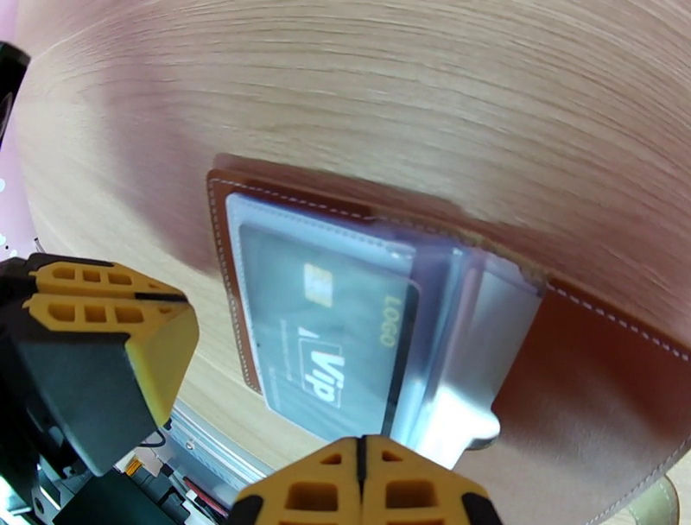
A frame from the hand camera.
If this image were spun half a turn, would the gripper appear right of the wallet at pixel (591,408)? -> yes
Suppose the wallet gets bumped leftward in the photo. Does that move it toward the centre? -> yes
